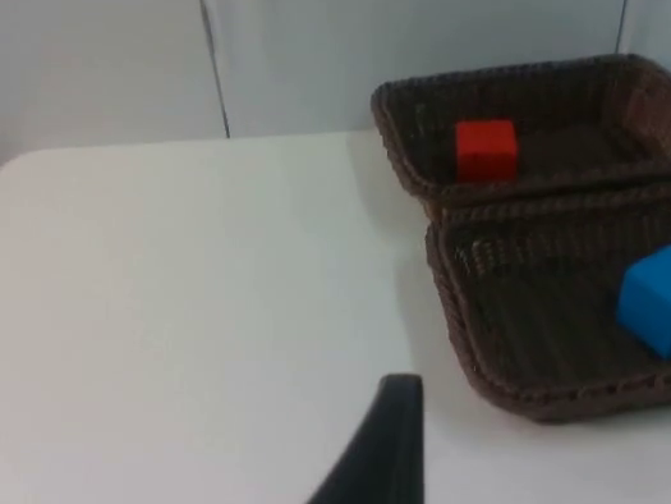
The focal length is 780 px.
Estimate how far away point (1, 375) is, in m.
0.554
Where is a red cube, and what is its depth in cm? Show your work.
Position in the image: (487, 142)
Edges: (456, 151), (516, 151)
Apparent size = 516 - 456 = 60 px
Physical size ≈ 5.1 cm
Distance = focal length * physical size / apparent size = 780 * 5.1 / 60 = 66.3 cm
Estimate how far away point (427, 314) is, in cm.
60.3
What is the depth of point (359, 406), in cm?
53.3
